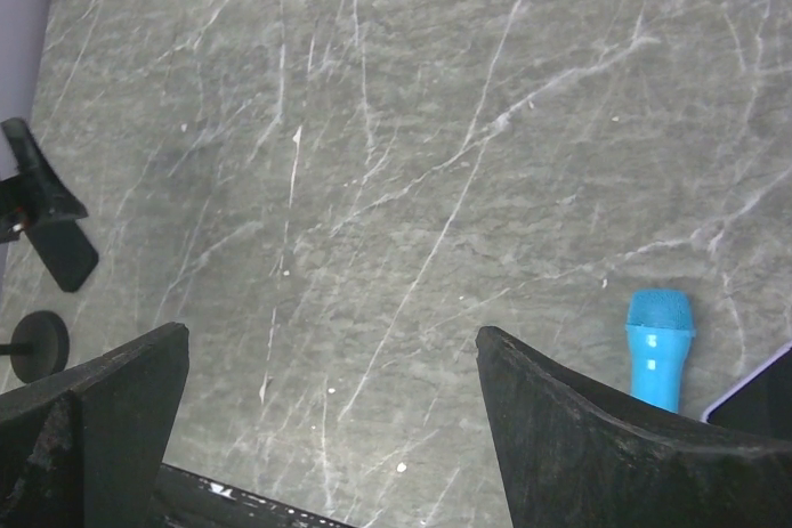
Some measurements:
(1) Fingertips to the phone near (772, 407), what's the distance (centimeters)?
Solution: 41.7 cm
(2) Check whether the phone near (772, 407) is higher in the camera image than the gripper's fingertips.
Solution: no
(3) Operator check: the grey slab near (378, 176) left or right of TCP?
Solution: right
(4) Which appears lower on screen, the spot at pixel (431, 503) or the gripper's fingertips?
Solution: the spot at pixel (431, 503)
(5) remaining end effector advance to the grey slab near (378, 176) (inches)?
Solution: 13.7 in
